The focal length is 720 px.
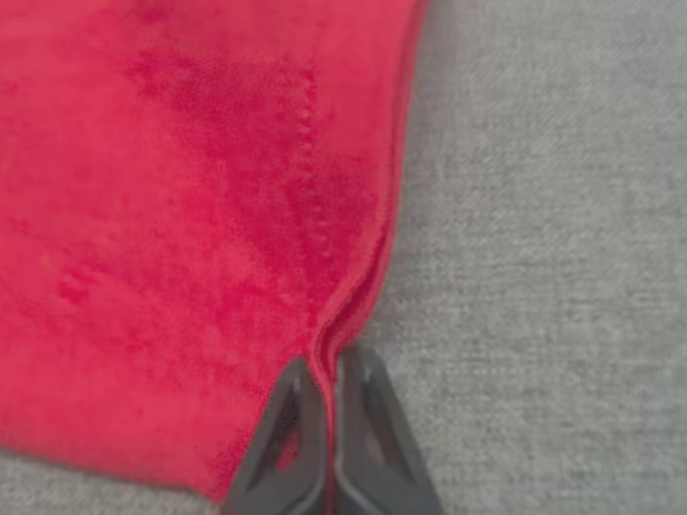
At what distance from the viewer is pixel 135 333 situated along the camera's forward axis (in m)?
0.11

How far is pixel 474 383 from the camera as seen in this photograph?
100mm

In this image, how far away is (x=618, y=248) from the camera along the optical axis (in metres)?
0.11

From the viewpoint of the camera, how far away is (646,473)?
0.298ft

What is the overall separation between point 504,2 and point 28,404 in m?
0.10

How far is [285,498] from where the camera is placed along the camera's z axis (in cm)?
7.6

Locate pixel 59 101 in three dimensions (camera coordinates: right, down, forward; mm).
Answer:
(-52, -28, 131)

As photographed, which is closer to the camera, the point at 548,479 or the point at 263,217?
the point at 548,479

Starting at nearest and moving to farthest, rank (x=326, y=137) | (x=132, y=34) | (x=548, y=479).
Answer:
(x=548, y=479) < (x=326, y=137) < (x=132, y=34)

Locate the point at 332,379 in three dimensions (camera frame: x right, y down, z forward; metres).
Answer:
(-0.002, 0.017, 0.098)

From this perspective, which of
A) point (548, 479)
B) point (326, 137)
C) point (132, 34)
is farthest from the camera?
point (132, 34)

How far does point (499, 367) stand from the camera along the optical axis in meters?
0.10

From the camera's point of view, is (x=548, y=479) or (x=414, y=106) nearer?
(x=548, y=479)

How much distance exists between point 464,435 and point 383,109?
0.05 metres

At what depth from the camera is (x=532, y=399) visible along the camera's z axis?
97 millimetres

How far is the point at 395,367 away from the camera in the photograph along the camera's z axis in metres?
0.10

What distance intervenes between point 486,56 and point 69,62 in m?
0.08

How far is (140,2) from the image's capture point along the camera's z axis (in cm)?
13.8

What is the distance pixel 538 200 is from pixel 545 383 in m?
0.03

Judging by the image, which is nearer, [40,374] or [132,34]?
[40,374]

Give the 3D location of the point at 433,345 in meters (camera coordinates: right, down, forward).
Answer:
(0.013, 0.013, 0.103)

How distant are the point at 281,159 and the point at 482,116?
33 millimetres

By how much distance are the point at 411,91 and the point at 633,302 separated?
5.0 cm
